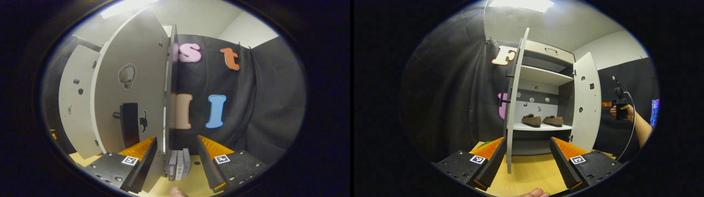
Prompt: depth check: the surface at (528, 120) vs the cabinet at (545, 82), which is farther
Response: cabinet at (545, 82)

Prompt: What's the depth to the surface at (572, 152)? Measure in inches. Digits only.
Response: 3.3

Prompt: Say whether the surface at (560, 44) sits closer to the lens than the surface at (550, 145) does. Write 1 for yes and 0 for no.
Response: 0

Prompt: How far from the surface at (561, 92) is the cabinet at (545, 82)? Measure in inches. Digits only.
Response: 7.8

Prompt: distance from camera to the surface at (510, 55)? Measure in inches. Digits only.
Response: 33.0

